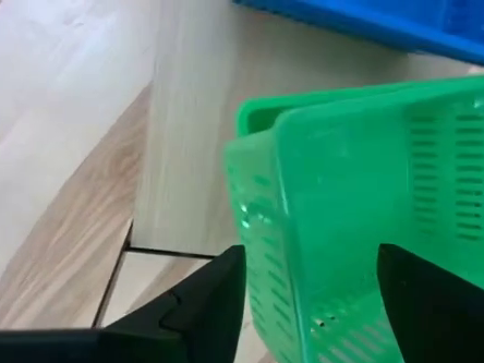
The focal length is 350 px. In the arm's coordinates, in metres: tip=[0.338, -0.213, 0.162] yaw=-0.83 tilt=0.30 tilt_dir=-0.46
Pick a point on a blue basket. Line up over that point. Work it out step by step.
Blue basket: at (480, 32)
Where the gripper would land: (231, 175)
Error right in the picture: about 0.121 m
Error up in the picture: about 0.087 m
Picture right, in the arm's axes = (cos(yaw), sin(yaw)) = (cos(-0.83), sin(-0.83)) = (0.675, -0.738)
Picture up, in the arm's axes = (-sin(yaw), cos(yaw)) = (0.738, 0.675)
Move = error right * picture right + error up * picture up = 0.121 * (0.675, -0.738) + 0.087 * (0.738, 0.675) = (0.146, -0.031) m
Target = tip + move = (0.338, -0.213) + (0.146, -0.031) = (0.484, -0.244) m
Length of the move = sqrt(0.146^2 + (-0.031)^2) = 0.149 m
Lined up before moving (within 0.02 m)? 0.149 >= 0.02, so no
